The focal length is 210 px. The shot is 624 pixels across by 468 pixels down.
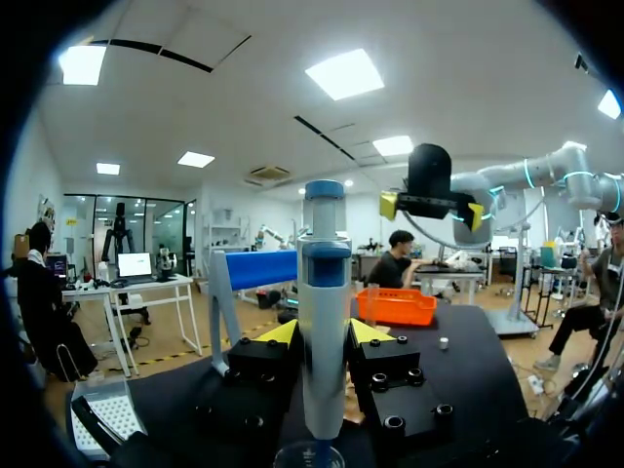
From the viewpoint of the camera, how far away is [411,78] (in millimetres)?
1434

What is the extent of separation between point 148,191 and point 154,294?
2.87 metres

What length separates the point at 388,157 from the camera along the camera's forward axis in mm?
3590

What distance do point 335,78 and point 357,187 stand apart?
3989 mm

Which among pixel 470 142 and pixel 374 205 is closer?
pixel 470 142

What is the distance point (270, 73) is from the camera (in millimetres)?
1448

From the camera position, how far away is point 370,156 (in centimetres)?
355.8

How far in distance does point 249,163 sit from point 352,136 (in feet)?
6.77

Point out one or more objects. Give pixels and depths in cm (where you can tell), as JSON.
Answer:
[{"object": "pipette", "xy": [324, 322]}, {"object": "orange basket", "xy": [394, 305], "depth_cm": 65.0}]

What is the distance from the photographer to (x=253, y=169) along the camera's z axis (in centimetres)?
400.6

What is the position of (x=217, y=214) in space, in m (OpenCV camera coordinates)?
(-2.476, -0.695, 4.457)

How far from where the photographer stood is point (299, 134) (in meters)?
2.73

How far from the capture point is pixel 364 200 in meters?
5.79

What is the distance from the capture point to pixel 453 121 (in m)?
2.02

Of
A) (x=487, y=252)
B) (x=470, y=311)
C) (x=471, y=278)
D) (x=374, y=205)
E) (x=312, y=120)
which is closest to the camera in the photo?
(x=470, y=311)

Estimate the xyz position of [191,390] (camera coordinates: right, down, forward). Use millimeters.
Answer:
(-256, 287, 268)

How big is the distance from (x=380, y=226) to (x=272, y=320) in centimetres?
399.9

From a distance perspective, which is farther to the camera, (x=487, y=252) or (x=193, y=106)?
(x=487, y=252)
